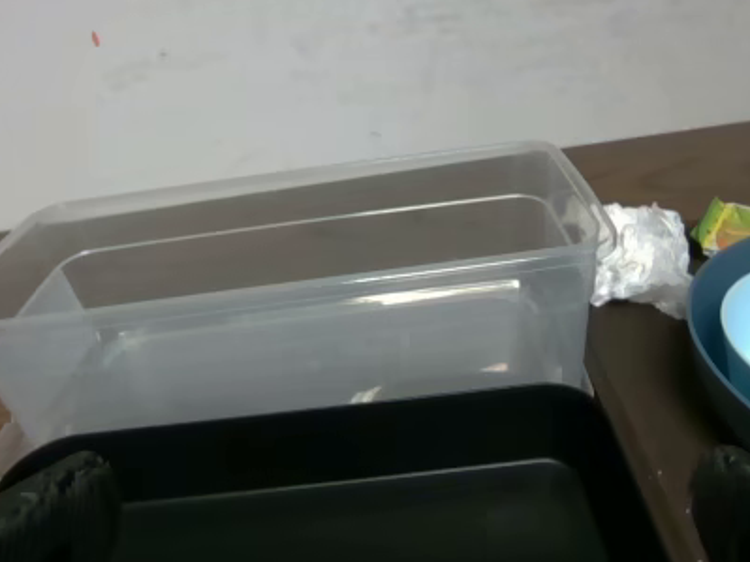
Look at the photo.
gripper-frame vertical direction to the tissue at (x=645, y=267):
down
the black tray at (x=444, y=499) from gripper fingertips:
7.9 in
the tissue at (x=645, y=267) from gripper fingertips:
12.8 in
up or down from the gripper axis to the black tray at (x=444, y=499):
down
